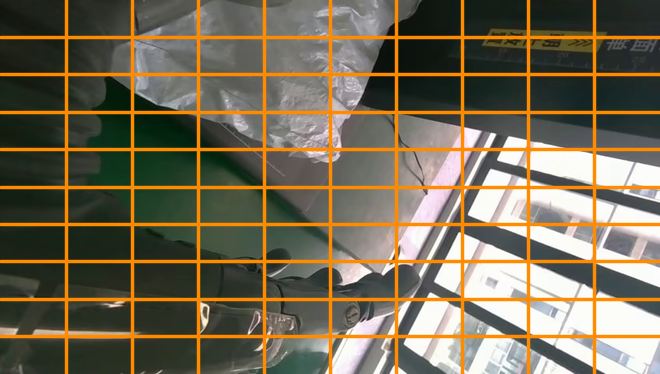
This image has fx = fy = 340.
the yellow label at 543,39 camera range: 28.7 centimeters
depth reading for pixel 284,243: 43.4 centimeters
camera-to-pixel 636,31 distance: 25.3 centimeters
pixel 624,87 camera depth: 24.0 centimeters
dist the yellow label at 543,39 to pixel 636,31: 5.9 centimeters
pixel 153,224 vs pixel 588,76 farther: pixel 153,224
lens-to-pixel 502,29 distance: 31.2 centimeters
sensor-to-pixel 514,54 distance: 29.6 centimeters
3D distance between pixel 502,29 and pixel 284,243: 33.4 centimeters
